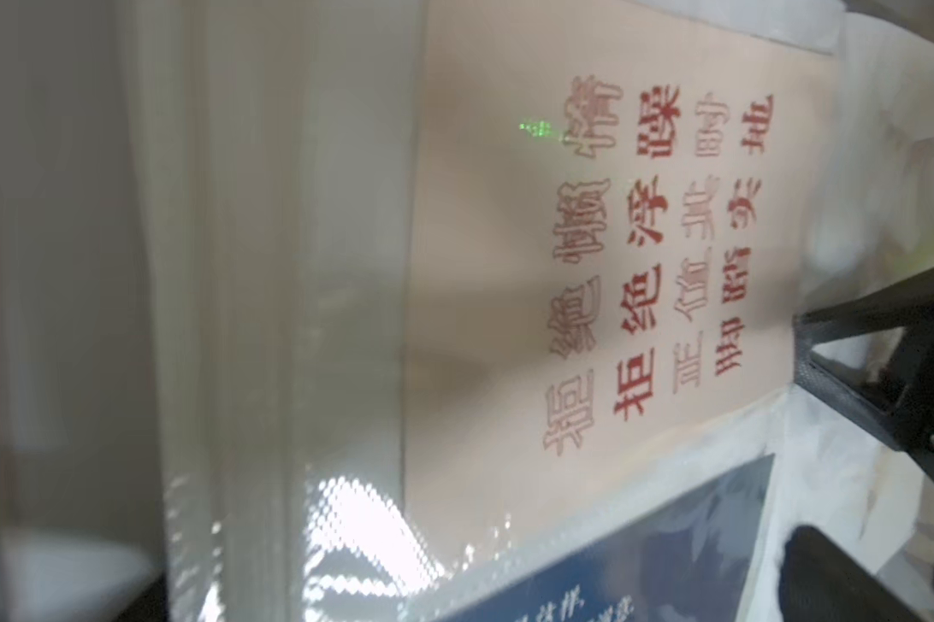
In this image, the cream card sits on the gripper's right.
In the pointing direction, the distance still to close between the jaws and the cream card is 6 cm.
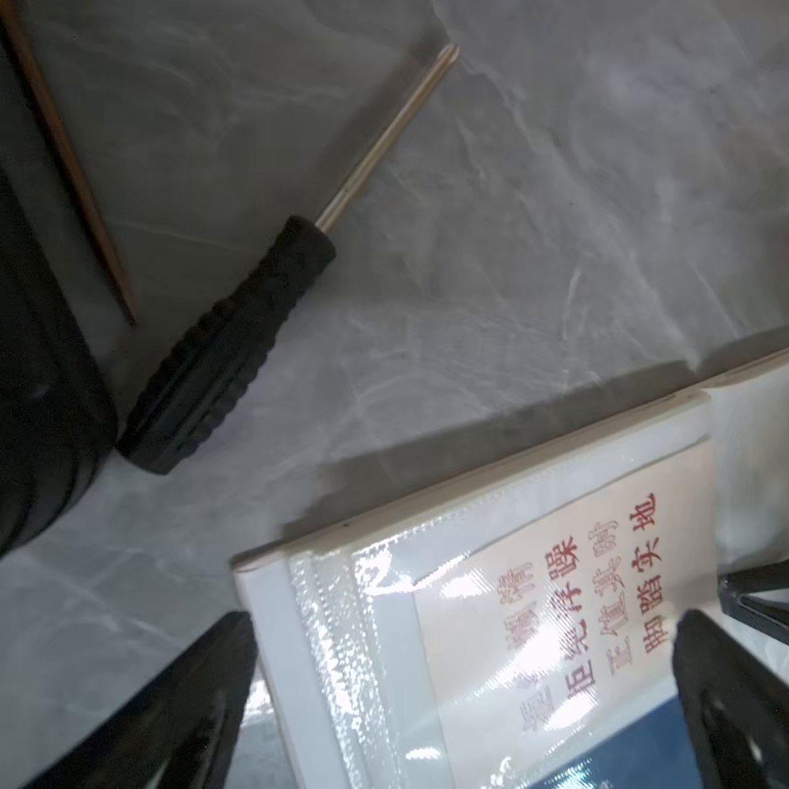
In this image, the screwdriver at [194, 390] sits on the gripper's left.
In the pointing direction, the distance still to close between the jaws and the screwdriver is 4 cm.
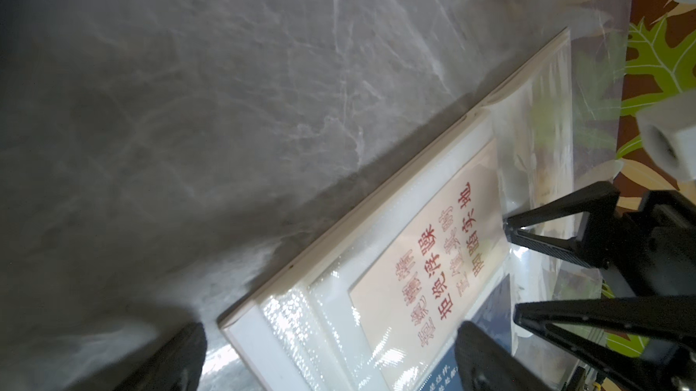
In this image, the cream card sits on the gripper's right.
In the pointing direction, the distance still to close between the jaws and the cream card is 5 cm.
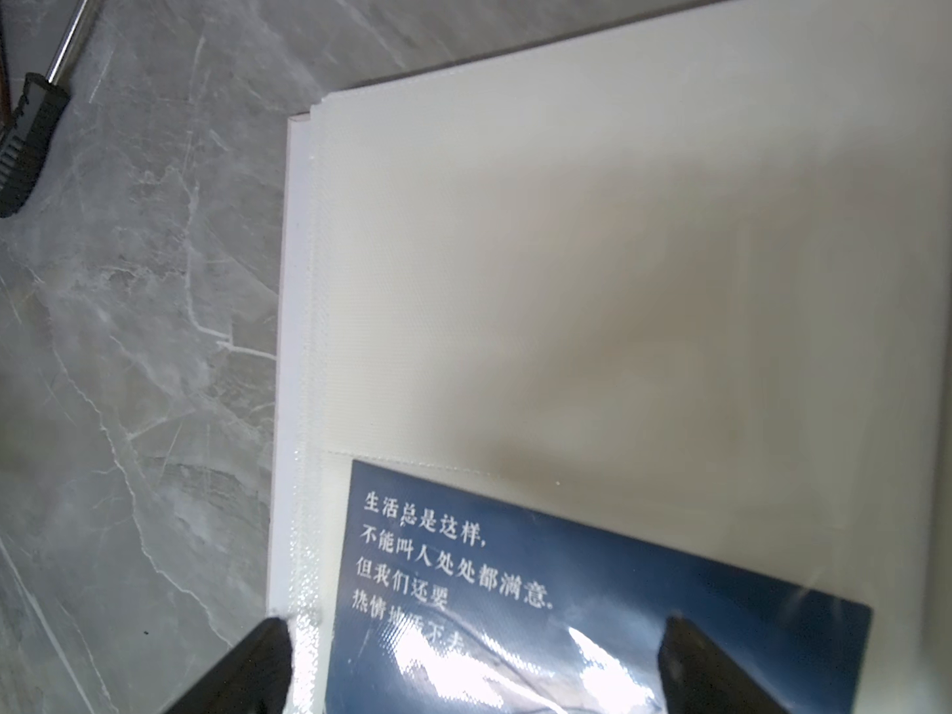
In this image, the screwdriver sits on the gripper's left.
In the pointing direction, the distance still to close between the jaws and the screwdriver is 19 cm.
